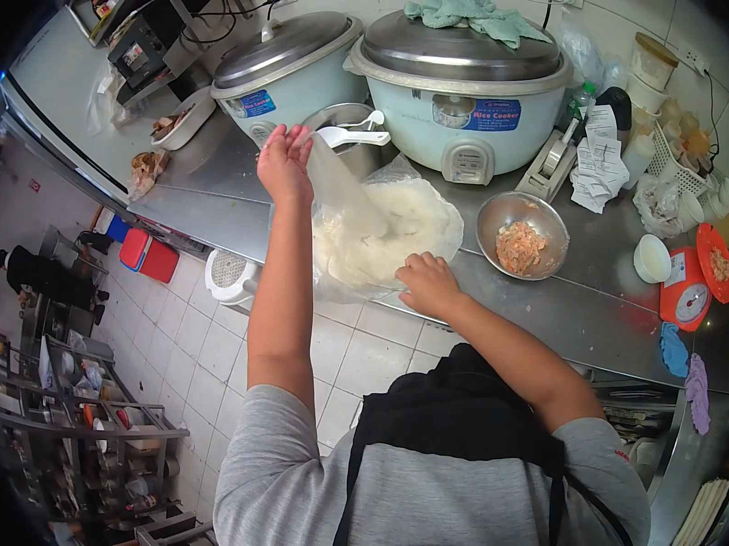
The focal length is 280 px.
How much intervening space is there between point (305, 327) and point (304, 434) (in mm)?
132

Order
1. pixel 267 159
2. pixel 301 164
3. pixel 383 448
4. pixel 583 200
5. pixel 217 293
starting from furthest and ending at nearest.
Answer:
pixel 217 293, pixel 583 200, pixel 301 164, pixel 267 159, pixel 383 448

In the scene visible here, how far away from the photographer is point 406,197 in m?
0.566

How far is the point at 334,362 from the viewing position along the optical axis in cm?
130.2

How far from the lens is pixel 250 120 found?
0.596 meters

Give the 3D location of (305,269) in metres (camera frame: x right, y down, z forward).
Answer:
(-0.072, -0.004, 0.339)

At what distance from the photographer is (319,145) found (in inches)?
14.70

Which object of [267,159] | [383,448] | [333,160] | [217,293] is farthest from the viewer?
[217,293]

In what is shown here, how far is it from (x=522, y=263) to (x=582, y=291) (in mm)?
141

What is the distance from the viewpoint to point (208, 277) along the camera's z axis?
3.712 ft

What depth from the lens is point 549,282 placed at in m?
0.434

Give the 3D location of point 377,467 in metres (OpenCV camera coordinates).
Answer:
(0.007, 0.159, 0.189)

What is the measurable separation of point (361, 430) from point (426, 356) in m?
1.063

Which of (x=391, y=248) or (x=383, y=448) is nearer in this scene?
(x=383, y=448)

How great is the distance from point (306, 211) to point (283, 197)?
0.037 metres

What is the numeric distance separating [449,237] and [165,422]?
213.1 centimetres

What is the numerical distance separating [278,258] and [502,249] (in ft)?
1.256

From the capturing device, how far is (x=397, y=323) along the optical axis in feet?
4.263

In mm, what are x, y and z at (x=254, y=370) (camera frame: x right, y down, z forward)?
(-132, 115, 300)

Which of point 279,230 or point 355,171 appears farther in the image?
point 355,171

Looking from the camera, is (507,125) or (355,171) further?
(355,171)

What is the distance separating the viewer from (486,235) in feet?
1.514

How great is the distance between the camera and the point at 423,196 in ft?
1.833
